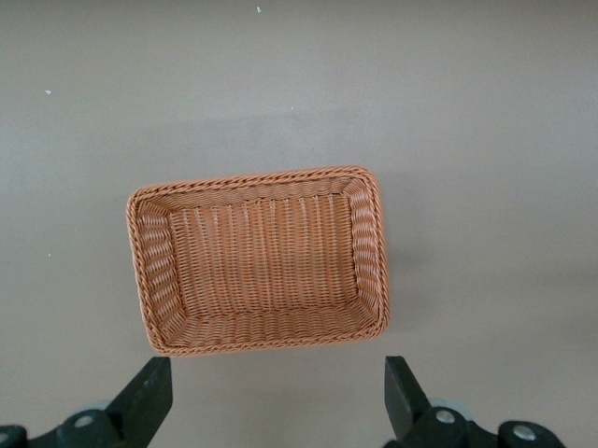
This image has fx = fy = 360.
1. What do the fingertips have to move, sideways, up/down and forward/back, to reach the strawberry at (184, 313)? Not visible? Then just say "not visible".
not visible
